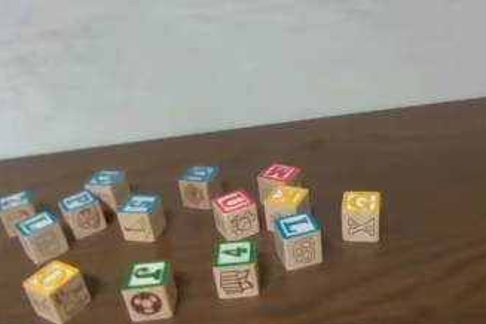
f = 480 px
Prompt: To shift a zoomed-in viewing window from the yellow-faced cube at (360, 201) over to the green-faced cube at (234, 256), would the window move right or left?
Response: Left

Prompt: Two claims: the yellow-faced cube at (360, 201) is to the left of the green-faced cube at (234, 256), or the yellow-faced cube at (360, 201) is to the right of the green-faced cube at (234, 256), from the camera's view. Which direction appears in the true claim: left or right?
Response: Right

